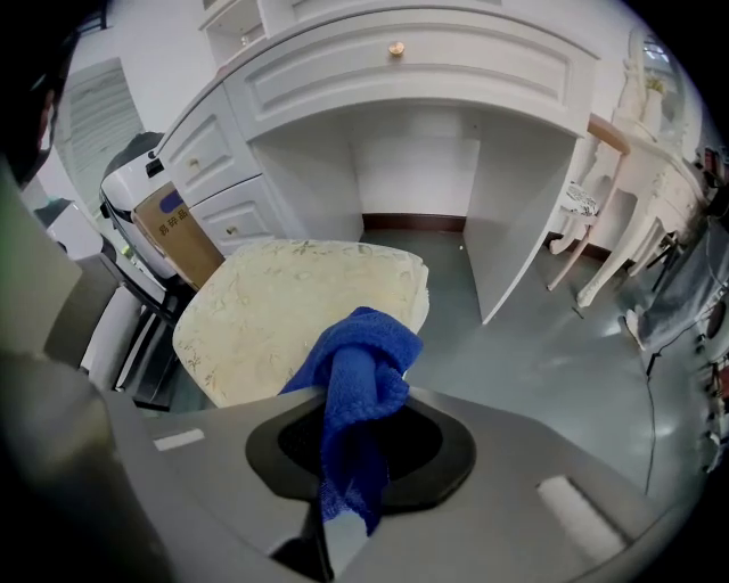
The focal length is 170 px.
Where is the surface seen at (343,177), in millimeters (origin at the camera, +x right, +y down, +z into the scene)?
(-92, -510, 650)

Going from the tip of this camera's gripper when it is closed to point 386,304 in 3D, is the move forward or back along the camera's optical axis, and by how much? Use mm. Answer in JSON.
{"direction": "forward", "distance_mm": 51}

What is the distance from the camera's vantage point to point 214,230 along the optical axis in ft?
1.479

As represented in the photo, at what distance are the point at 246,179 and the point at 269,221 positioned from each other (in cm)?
11.7

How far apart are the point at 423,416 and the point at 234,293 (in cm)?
24.7

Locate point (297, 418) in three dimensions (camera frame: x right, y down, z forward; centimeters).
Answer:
(-2.8, 5.2, 6.1)

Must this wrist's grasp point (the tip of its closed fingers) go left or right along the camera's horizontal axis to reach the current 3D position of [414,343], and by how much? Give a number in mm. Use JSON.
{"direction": "right", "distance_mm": 39}

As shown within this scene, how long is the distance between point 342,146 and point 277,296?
0.754 m

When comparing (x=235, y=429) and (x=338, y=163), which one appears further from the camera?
(x=338, y=163)

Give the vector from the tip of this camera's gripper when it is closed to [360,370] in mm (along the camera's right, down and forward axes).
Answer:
(5, -15, -24)

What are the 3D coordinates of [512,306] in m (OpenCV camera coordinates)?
(0.593, 0.046, 0.568)

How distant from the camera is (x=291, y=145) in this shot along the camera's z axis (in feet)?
1.104

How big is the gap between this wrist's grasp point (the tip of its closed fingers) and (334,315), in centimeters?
6.1

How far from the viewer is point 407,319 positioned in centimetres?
15.8

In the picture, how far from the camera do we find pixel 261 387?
0.122 m

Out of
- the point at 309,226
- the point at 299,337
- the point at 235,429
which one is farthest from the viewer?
the point at 309,226

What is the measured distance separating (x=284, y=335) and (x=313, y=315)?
3.3 centimetres

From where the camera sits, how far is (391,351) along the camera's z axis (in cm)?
9.7

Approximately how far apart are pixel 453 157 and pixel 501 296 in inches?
25.08

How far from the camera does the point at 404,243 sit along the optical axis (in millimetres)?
880

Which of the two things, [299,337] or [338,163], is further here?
[338,163]

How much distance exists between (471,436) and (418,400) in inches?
1.20

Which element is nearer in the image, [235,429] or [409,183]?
[235,429]

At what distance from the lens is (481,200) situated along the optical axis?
22.91 inches

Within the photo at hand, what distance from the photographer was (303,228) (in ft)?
1.513

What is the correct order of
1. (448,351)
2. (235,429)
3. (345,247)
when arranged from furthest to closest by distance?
1. (448,351)
2. (345,247)
3. (235,429)

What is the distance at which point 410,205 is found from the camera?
835mm
